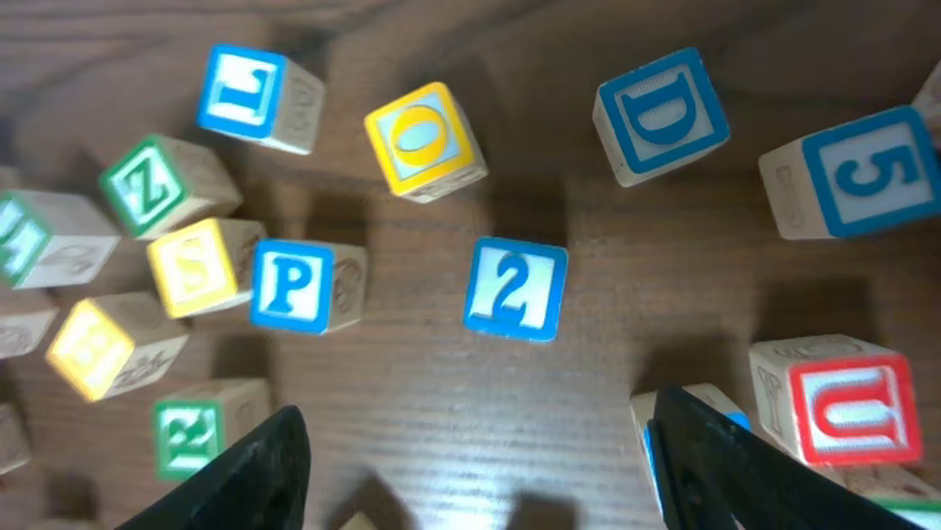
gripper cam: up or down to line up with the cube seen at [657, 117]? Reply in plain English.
To be aimed dead at the cube seen at [657, 117], I should move in my camera view up.
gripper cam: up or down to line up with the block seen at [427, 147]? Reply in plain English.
To be aimed dead at the block seen at [427, 147], I should move in my camera view up.
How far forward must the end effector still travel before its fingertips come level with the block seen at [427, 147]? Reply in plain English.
In the pointing direction, the distance still to close between the jaws and the block seen at [427, 147] is 8.5 cm.
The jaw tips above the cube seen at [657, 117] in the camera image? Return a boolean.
False.
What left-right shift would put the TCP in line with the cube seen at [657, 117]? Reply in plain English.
Lining my fingers up with the cube seen at [657, 117] takes a sideways move of 5.7 cm to the right.
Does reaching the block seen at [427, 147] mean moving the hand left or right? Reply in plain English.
Compared with the jaws, the block seen at [427, 147] is off to the left.
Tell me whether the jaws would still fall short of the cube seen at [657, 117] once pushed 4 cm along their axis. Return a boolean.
True
